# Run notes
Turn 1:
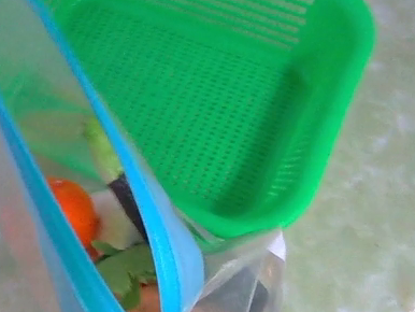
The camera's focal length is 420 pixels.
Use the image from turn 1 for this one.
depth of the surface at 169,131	0.461 metres
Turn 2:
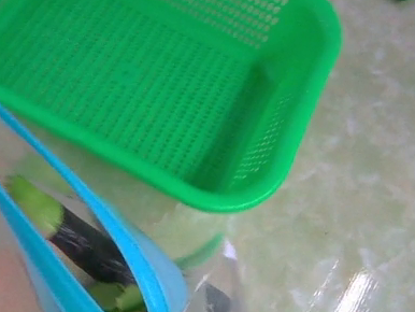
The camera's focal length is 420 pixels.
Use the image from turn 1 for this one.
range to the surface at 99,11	0.523 metres
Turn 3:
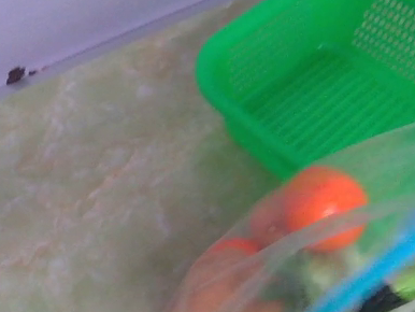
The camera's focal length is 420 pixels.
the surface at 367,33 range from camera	0.552 metres
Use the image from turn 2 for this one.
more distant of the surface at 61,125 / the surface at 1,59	The surface at 1,59
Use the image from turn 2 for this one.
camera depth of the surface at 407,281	0.447 metres
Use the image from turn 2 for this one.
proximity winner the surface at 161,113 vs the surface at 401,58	The surface at 161,113
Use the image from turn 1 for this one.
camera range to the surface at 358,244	0.420 metres
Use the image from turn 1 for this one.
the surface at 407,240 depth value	0.423 metres
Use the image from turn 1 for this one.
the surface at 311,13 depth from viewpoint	0.438 metres
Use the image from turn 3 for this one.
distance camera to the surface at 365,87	0.543 metres
